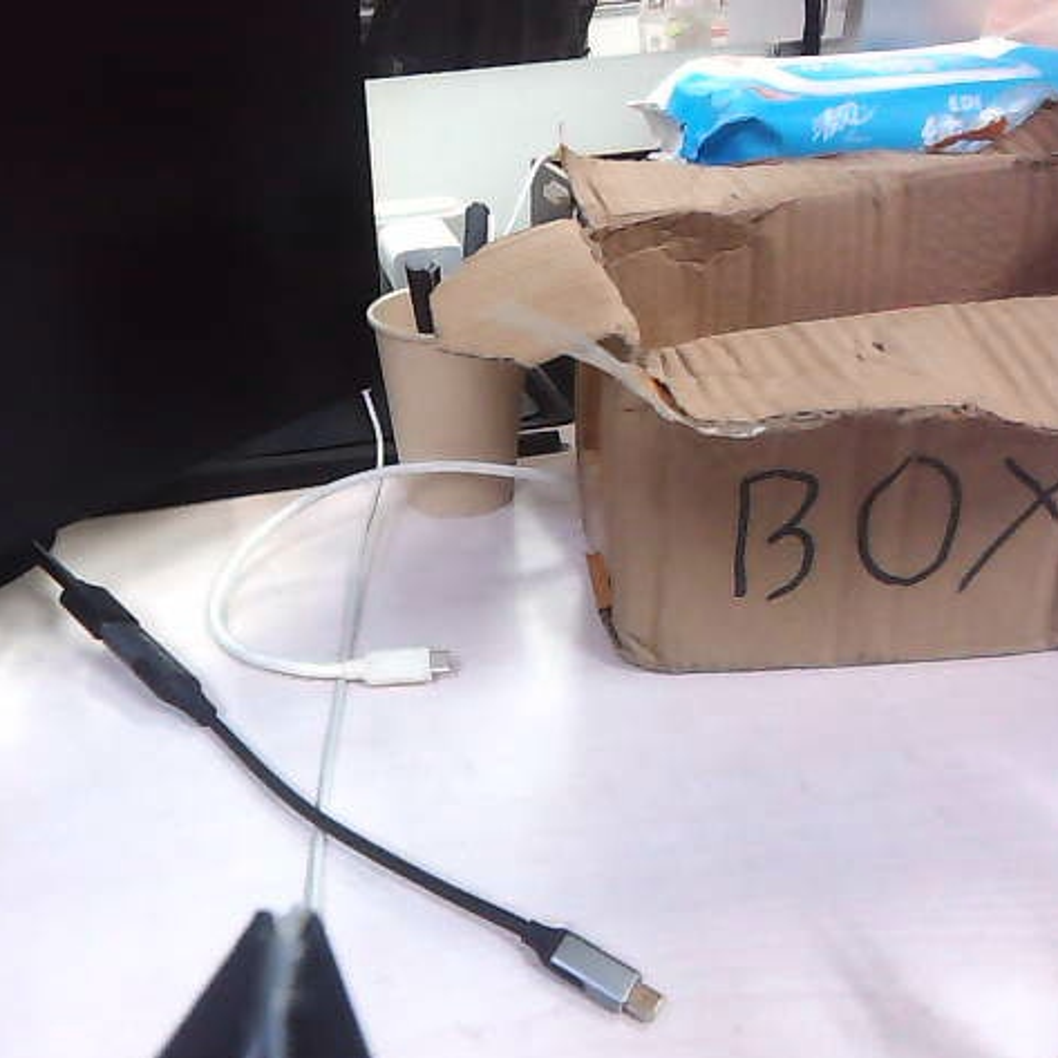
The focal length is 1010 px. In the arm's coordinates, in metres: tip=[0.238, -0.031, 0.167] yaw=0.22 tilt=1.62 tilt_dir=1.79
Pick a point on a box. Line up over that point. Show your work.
Box: pixel (830, 412)
Spot straight below the gripper: below the picture
Offset right in the picture ≈ 0.115 m
Offset up in the picture ≈ 0.171 m
Picture right, in the arm's axes = (cos(yaw), sin(yaw)) = (cos(0.22), sin(0.22)) = (0.976, 0.218)
Picture up, in the arm's axes = (-sin(yaw), cos(yaw)) = (-0.218, 0.976)
Move = offset right * picture right + offset up * picture up = 0.115 * (0.976, 0.218) + 0.171 * (-0.218, 0.976) = (0.075, 0.192) m
New position = tip + move = (0.238, -0.031) + (0.075, 0.192) = (0.313, 0.161) m
Length of the move = sqrt(0.075^2 + 0.192^2) = 0.206 m
Lined up before the move (within 0.02 m)? 0.206 >= 0.02, so no
